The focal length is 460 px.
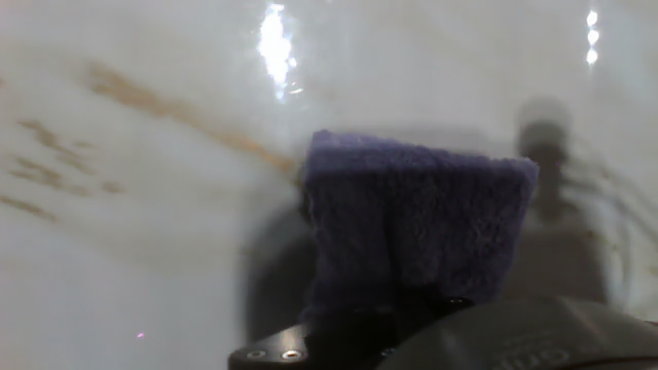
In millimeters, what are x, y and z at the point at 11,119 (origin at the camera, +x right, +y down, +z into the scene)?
(-151, -31, 217)

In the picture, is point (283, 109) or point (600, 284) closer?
point (283, 109)

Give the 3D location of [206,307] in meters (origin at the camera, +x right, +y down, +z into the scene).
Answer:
(-0.067, 0.062, 0.241)

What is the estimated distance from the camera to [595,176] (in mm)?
246

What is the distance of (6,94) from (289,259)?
15.3 cm

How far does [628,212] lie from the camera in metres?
0.251

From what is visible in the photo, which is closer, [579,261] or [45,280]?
[45,280]

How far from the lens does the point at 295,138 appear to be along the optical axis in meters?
0.230

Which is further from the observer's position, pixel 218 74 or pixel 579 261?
pixel 579 261

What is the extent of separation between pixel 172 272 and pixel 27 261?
70mm

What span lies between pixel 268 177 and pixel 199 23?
0.258ft

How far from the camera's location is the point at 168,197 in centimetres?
23.0

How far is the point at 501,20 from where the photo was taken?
228mm

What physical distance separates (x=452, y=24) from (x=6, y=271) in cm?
25.0

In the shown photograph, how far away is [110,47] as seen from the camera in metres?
0.216

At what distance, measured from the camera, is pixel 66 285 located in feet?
0.764

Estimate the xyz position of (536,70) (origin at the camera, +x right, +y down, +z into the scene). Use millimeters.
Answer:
(100, -58, 234)

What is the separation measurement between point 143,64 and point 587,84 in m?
0.218

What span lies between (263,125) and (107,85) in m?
0.074

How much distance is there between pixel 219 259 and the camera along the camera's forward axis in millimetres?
237

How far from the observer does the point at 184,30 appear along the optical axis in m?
0.217
